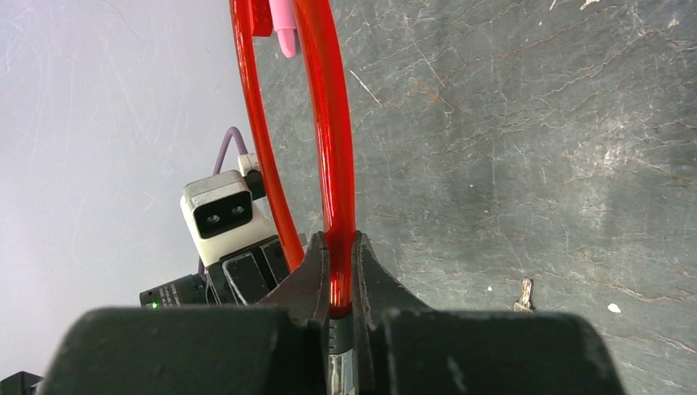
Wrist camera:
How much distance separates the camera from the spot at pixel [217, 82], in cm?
roughly 72.6 cm
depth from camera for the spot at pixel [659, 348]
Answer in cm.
roughly 22.7 cm
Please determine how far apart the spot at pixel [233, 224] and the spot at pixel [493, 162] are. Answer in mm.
roughly 216 mm
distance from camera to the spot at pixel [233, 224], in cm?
roughly 26.7 cm
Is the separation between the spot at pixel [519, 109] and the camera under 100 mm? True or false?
false
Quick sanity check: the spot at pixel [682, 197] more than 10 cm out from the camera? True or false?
true
